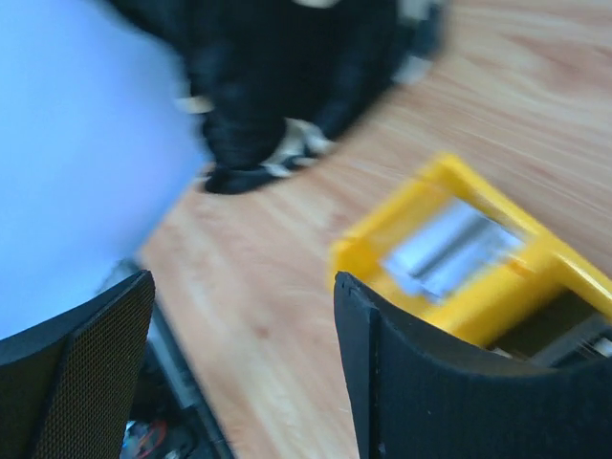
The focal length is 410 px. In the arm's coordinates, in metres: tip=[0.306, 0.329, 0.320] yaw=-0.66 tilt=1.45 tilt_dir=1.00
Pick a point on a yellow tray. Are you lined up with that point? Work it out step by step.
Yellow tray: at (546, 268)
Spot straight below the gripper: (459, 395)
Gap right in the picture ≈ 0.094 m
Gap up in the picture ≈ 0.067 m
Picture right, in the arm's axes = (cos(yaw), sin(yaw)) = (cos(-0.66), sin(-0.66)) = (0.790, -0.613)
Picture up, in the arm's axes = (-sin(yaw), cos(yaw)) = (0.613, 0.790)
Move = gap right · picture right + gap up · picture up = 0.094 · (0.790, -0.613) + 0.067 · (0.613, 0.790) = (0.115, -0.005) m
Target = tip + move = (0.306, 0.329) + (0.115, -0.005) = (0.421, 0.324) m
Distance to move = √(0.115² + (-0.005)²) = 0.115 m
Lined up (within 0.02 m)? 0.115 ≥ 0.02, so no
